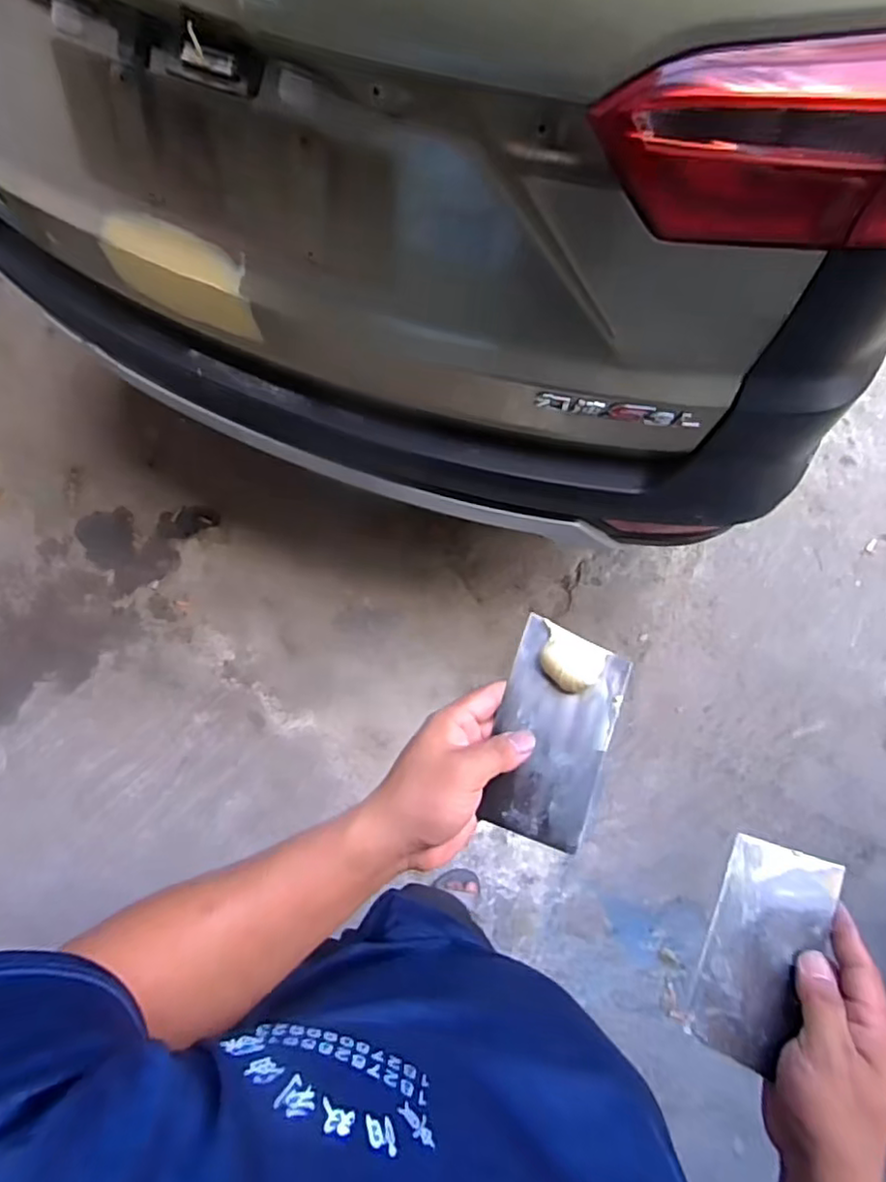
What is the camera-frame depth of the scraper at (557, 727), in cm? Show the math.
Edge pixels: (581, 638), (520, 835)
True span across the line of sight ≈ 13.4 cm
Span in pixels = √((581 - 520)² + (835 - 638)²) = 206 px
Focal length ≈ 640 px
Distance from the camera = focal length · true span / span in pixels = 640 · 13.4 / 206 = 41.6 cm
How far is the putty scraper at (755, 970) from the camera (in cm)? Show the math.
Edge pixels: (799, 851), (736, 1062)
True span across the line of sight ≈ 14.1 cm
Span in pixels = √((799 - 736)² + (1062 - 851)²) = 220 px
Distance from the camera = focal length · true span / span in pixels = 640 · 14.1 / 220 = 41.0 cm
